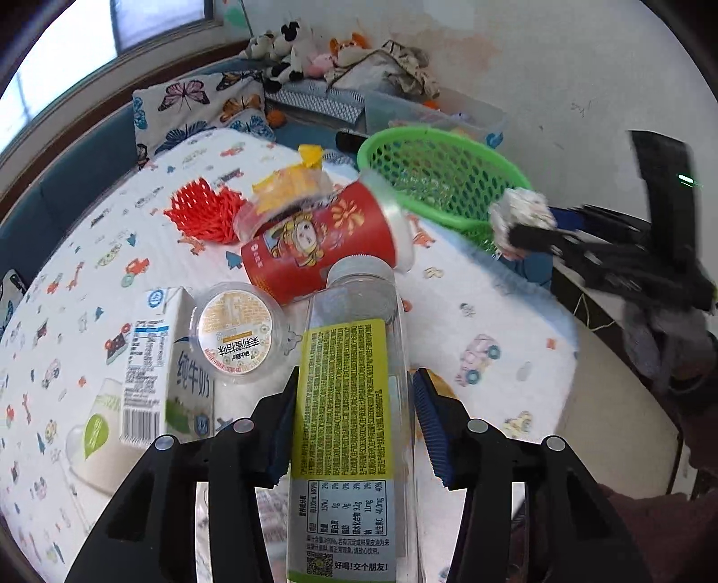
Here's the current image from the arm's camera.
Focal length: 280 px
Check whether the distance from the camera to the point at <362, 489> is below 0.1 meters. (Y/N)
Y

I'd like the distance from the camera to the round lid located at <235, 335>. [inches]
7.0

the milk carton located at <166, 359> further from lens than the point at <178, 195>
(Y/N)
N

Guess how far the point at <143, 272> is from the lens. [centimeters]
24.0

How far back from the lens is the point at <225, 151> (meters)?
0.362

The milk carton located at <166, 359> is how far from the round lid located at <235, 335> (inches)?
2.2

